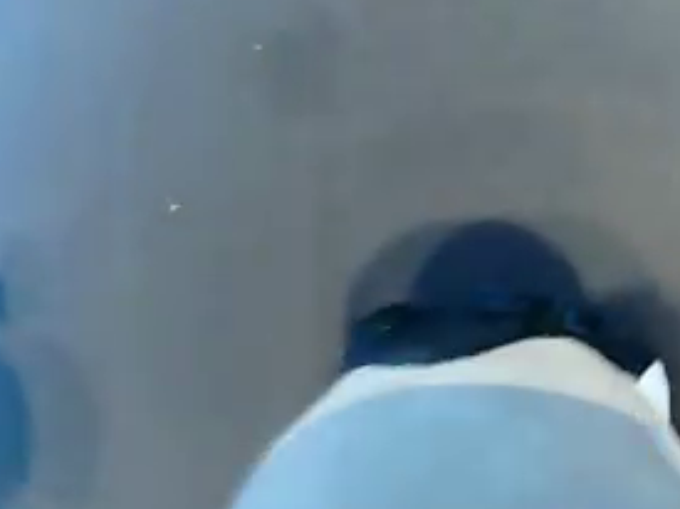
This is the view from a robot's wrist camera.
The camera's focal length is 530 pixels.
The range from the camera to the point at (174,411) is 16.6 cm.
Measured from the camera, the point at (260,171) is 16.8 cm away.
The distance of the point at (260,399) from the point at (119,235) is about 8.5 cm.
